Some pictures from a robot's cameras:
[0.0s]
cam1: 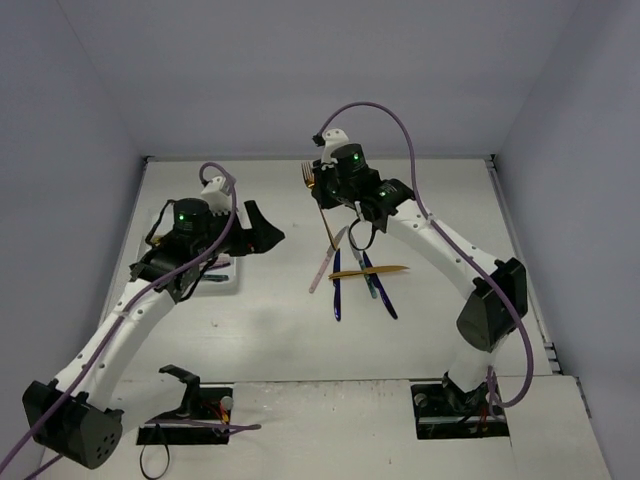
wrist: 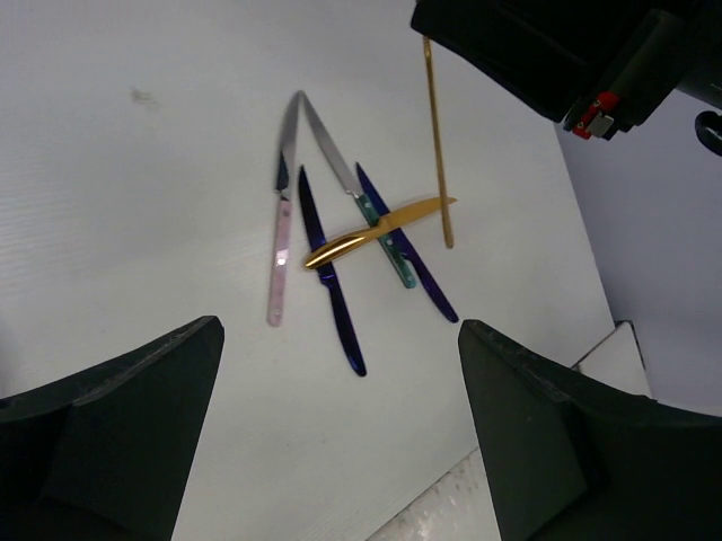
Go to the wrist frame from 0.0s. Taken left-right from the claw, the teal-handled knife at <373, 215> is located 21 mm right.
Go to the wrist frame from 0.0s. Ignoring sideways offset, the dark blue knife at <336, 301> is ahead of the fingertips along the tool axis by 171 mm.
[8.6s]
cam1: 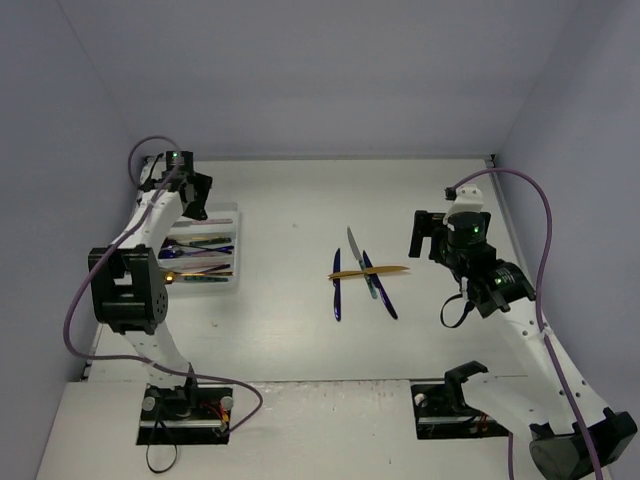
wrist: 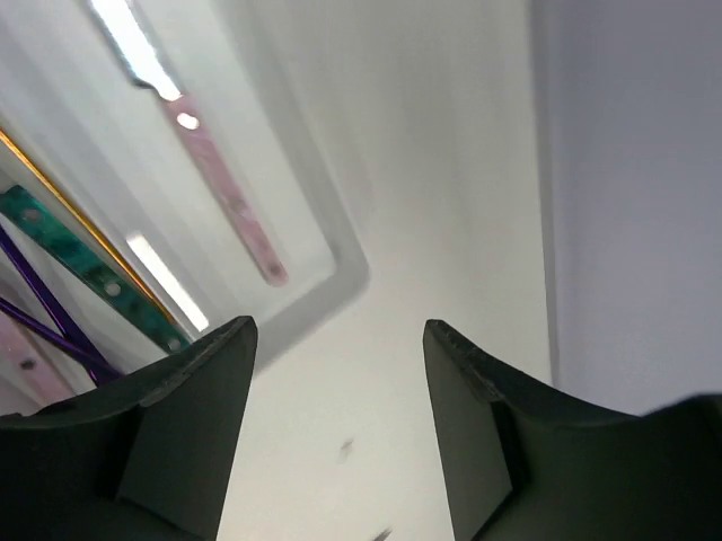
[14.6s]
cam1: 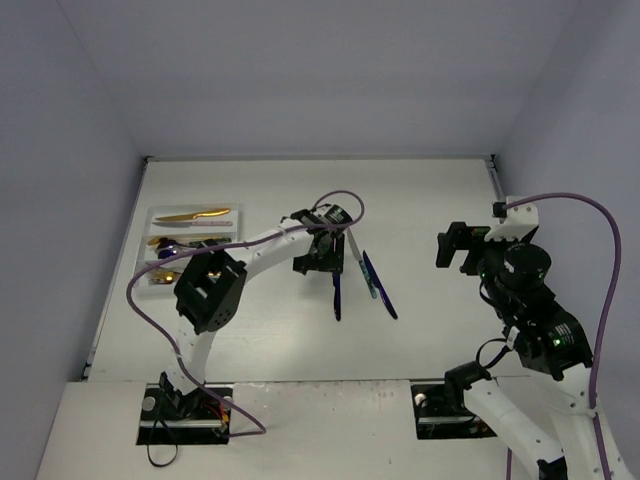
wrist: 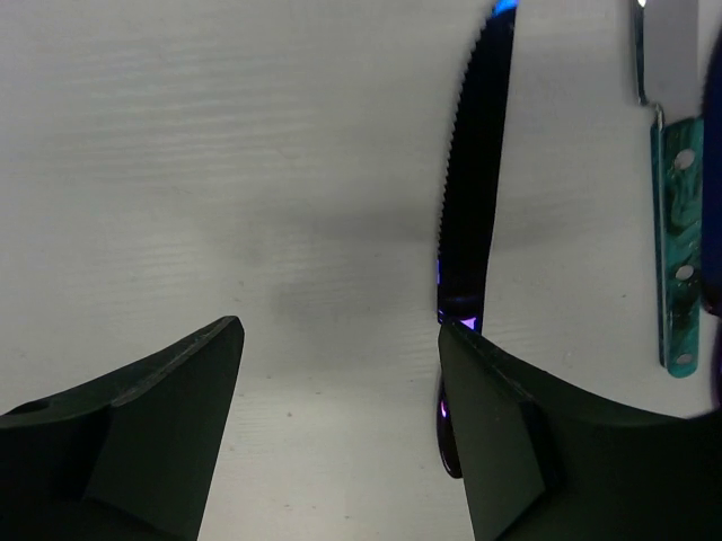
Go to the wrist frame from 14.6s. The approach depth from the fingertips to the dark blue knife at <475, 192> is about 37 mm.
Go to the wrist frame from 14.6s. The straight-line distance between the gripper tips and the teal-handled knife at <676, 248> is 126 mm.
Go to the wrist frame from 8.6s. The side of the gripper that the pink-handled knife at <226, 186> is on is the left.
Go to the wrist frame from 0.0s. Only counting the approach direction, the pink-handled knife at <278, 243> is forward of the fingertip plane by 195 mm.
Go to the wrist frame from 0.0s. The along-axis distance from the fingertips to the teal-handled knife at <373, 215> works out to 263 mm.
